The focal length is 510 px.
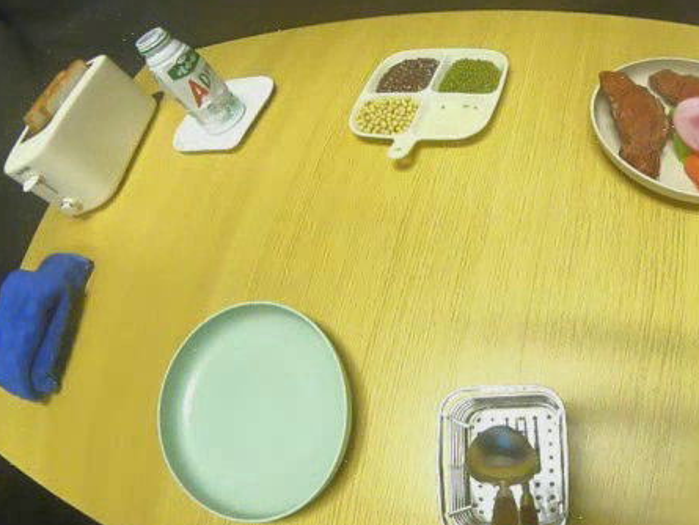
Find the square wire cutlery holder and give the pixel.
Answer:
(552, 445)

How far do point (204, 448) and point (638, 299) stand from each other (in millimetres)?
417

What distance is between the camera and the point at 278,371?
452 millimetres

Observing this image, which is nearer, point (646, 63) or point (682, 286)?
point (682, 286)

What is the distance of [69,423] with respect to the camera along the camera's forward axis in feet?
1.811

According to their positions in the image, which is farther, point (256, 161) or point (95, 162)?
point (95, 162)

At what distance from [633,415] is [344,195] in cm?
36.5

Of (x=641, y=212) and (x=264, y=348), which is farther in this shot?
(x=264, y=348)

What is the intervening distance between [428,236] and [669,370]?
0.250m

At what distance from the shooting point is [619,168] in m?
0.432

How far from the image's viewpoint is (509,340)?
1.284ft

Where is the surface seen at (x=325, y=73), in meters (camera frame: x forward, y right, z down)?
(0.664, -0.048, -0.296)

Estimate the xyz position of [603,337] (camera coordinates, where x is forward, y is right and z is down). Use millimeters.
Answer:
(361, 197, 63)

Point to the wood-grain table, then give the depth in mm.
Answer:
[580,302], 383 mm

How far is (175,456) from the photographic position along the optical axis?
1.441ft

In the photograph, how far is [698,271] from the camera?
14.00 inches

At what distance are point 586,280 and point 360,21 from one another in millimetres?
585

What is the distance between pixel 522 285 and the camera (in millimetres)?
411

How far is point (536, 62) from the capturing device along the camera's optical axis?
0.542 m
